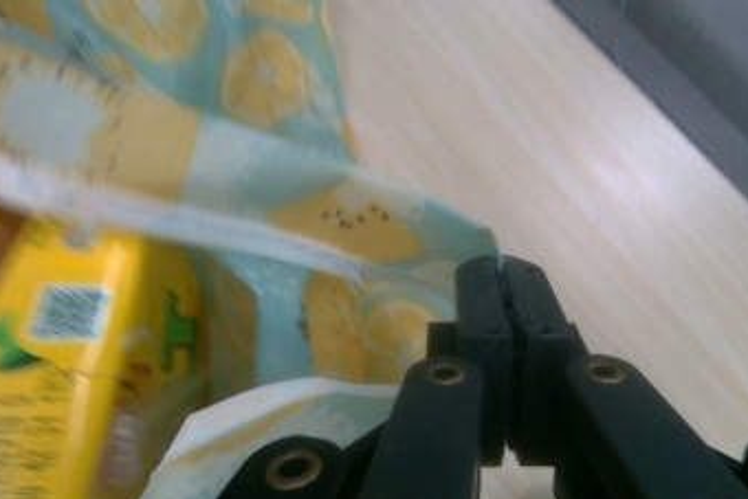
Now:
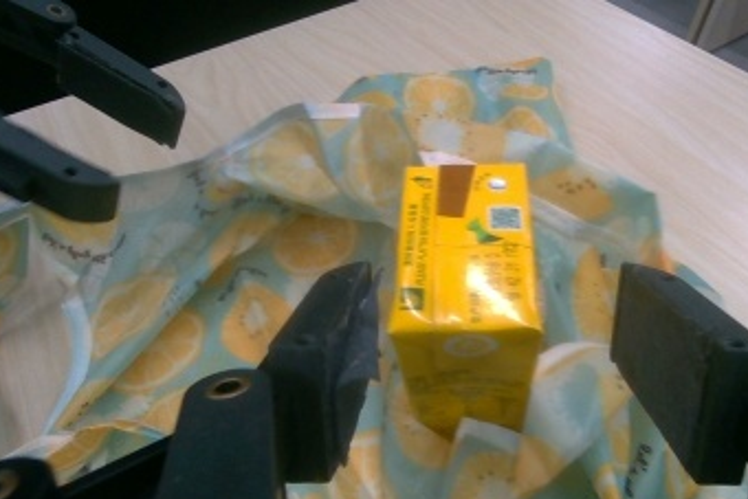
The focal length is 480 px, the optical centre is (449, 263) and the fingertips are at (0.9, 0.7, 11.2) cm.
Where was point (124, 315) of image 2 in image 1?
out of view
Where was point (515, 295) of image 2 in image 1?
[36, 493]
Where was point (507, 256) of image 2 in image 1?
[42, 400]
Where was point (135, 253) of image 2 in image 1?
out of view
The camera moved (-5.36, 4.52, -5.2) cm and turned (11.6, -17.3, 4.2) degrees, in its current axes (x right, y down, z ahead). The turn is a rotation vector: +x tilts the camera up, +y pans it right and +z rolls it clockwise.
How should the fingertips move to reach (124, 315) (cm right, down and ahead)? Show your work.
Match in image 1: out of view, so can't triangulate
Estimated depth ≈ 24.4 cm
Right of the camera ≈ -16.7 cm
Down from the camera ≈ 2.7 cm
From the fingertips = (right, down, depth) - fingertips = (-16.7, 2.7, 24.4) - (0.9, 0.7, 11.2) = (-17.6, 2.0, 13.2) cm
Between the fingers? no
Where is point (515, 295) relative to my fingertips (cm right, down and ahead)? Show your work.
Match in image 1: (36, 493)
Lens distortion: small
Without the rotation = (36, 493) rotated by (-11.6, 17.3, -4.2) degrees = (229, 592)
Shift in y = 592 - 295 = 297 px
Pixels from centre = 592 - 263 = 329 px
Depth = (focal length × move down - pixels from centre × move ahead) / shift = (480 × 4.52 - 329 × (-5.2)) / 297 = (2169.6 - (-1710.8)) / 297 = 3880.4 / 297 = 13.1 cm
Right of the camera = (x - centre x) × depth / focal length = (515 - 449) × 13.1 / 480 = 1.8 cm
Down from the camera = (y - centre y) × depth / focal length = (295 - 263) × 13.1 / 480 = 0.9 cm
From the fingertips = (right, down, depth) - fingertips = (1.8, 0.9, 13.1) - (0.9, 0.7, 11.2) = (0.9, 0.2, 1.9) cm
Between the fingers? no
